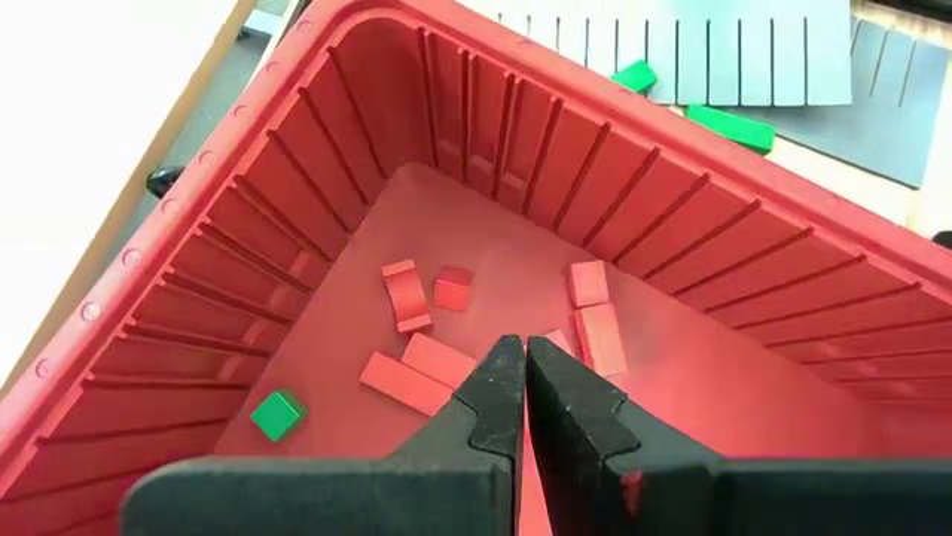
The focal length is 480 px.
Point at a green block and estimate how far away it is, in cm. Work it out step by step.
Pixel: (745, 131)
Edge pixels: (691, 105), (772, 142)
Size in pixels = √((772 − 691)² + (142 − 105)²) = 89 px
True size ≈ 8.9 cm
Distance = focal length × true size / size in pixels = 480 × 8.9 / 89 = 48.0 cm
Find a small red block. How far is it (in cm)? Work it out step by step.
Pixel: (586, 273)
Edge pixels: (585, 263), (590, 304)
Size in pixels = √((590 − 585)² + (304 − 263)²) = 41 px
True size ≈ 3.8 cm
Distance = focal length × true size / size in pixels = 480 × 3.8 / 41 = 44.5 cm
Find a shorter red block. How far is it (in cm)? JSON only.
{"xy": [388, 374], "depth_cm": 42.0}
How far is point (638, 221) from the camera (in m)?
0.371
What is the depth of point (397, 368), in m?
0.421
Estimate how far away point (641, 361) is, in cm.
44.5
